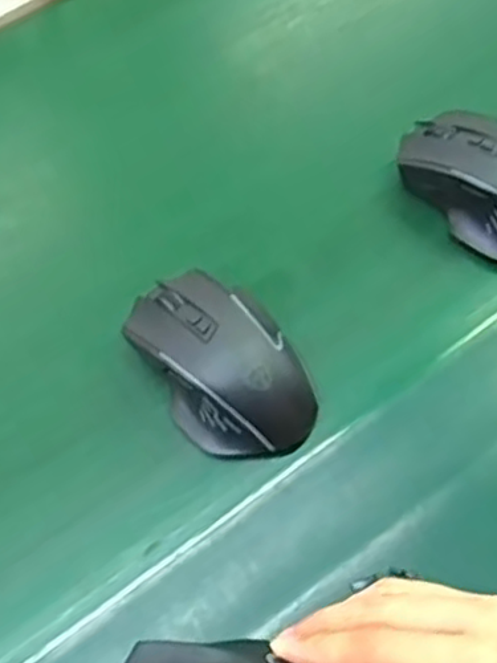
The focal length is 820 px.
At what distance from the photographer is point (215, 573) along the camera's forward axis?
15.58 inches

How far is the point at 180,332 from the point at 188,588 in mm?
128

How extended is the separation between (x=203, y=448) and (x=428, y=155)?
215 mm

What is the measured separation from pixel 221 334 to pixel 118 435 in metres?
0.082

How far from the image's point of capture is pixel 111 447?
1.459 ft

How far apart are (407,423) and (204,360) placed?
0.111 metres

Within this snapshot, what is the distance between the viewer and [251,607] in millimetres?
389

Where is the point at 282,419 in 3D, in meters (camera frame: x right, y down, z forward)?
(0.018, 0.046, 0.423)

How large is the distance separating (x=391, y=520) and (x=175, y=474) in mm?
114

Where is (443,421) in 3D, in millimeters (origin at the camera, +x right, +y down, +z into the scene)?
(102, 47, 426)

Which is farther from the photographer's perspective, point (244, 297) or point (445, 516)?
point (244, 297)

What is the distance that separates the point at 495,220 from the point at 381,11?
0.221m

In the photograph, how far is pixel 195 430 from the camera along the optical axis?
0.435 m

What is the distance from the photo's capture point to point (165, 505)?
0.422 metres

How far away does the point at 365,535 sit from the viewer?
402mm

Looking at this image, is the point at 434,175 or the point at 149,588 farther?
the point at 434,175

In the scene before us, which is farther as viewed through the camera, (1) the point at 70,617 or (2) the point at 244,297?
(2) the point at 244,297

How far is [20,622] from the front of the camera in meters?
0.406

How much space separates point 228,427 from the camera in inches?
16.61

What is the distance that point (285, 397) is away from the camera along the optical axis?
0.422m

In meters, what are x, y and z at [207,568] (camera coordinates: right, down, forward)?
(-0.020, 0.116, 0.397)
